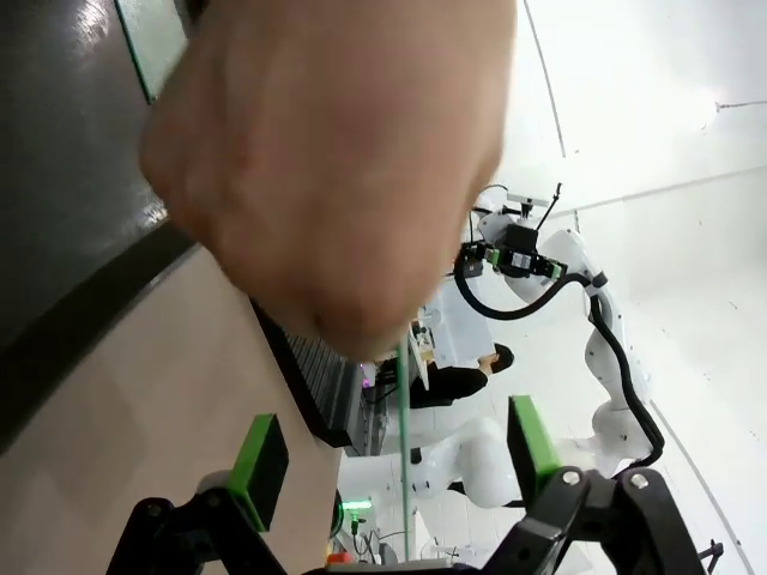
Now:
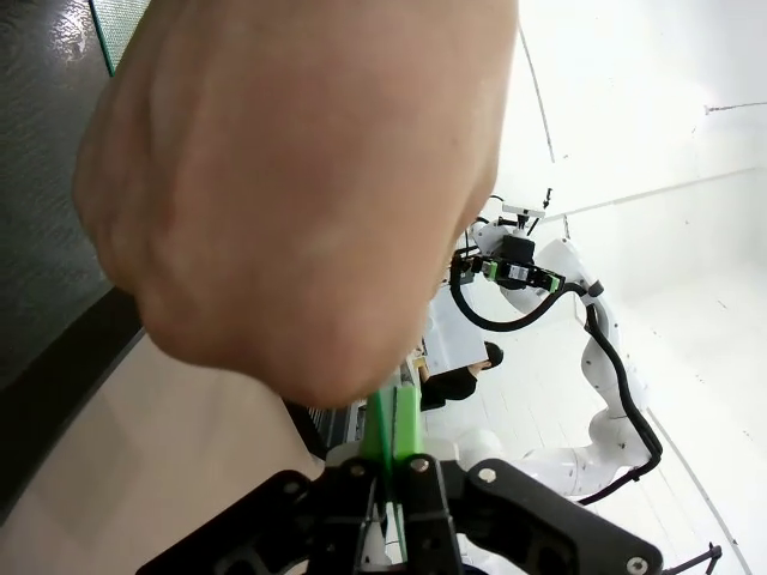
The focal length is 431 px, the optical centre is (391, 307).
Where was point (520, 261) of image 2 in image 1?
[523, 250]
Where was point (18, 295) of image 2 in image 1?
[30, 259]
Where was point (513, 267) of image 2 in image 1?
[516, 255]
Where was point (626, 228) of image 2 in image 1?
[636, 225]
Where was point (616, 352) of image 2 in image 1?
[619, 343]
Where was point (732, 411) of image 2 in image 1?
[739, 411]
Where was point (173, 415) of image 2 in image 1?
[174, 383]
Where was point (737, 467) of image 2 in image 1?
[742, 467]
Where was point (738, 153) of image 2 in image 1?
[749, 152]
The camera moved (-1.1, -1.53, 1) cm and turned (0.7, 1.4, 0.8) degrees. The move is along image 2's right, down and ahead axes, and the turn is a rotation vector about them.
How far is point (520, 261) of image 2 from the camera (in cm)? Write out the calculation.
Same point in image 1: (523, 250)
Lens distortion: small
With the camera's turn undone = (523, 250) rotated by (-0.7, -1.4, -0.8) degrees = (511, 254)
Shift in x = 511 - 520 = -9 px, too small to triangulate
Depth ≈ 69.6 cm
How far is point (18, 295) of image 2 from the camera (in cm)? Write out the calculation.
Same point in image 1: (30, 259)
Lens distortion: too large to triangulate
Depth ≈ 16.7 cm
